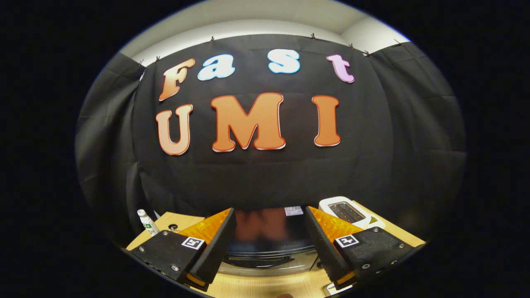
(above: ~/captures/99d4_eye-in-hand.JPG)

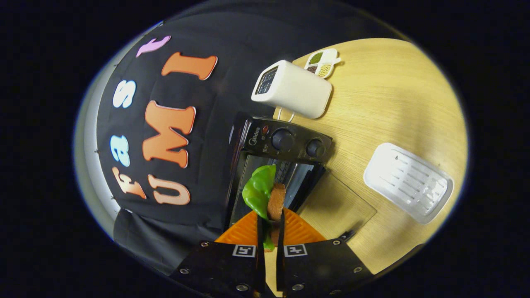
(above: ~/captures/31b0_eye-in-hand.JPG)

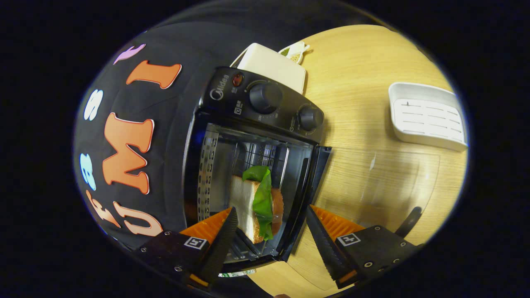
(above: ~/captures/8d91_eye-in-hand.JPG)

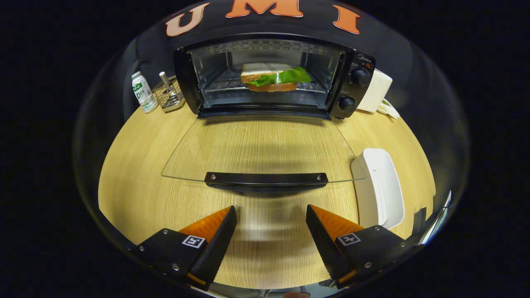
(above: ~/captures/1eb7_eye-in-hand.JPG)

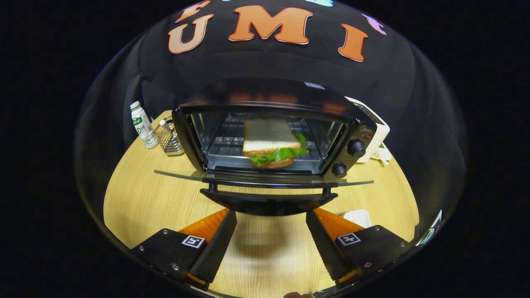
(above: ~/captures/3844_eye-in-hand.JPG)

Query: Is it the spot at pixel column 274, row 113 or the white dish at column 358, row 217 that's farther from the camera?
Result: The white dish at column 358, row 217.
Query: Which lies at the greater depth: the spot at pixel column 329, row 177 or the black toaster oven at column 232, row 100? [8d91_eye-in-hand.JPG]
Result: The spot at pixel column 329, row 177.
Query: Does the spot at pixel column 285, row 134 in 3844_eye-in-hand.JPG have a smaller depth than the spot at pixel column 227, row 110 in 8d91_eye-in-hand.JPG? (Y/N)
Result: N.
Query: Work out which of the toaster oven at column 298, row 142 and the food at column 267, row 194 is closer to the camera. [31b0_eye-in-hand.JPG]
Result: The food.
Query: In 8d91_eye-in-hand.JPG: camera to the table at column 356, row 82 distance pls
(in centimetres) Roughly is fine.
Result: 17cm.
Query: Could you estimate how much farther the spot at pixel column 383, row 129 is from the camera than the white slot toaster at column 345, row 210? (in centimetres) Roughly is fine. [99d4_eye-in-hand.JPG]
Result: 30cm.
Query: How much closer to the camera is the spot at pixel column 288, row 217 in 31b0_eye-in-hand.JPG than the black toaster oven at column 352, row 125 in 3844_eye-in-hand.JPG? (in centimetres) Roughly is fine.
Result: 6cm.
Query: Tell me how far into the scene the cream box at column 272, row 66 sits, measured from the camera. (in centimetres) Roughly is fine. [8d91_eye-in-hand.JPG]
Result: 19cm.
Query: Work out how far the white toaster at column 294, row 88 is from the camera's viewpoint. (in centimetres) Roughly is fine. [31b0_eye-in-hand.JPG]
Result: 24cm.
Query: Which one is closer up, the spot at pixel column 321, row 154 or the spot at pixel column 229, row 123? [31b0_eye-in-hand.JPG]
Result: The spot at pixel column 321, row 154.
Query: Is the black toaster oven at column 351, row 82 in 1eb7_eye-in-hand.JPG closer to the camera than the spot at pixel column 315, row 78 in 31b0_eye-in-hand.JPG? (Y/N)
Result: Y.
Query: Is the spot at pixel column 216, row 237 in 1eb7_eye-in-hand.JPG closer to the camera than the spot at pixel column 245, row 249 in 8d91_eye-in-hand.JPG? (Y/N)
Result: Y.
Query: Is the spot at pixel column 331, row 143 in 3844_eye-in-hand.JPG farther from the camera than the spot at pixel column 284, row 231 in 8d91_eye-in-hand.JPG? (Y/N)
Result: Y.
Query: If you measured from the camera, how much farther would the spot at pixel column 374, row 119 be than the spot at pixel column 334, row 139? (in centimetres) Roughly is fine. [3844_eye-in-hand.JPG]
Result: 6cm.
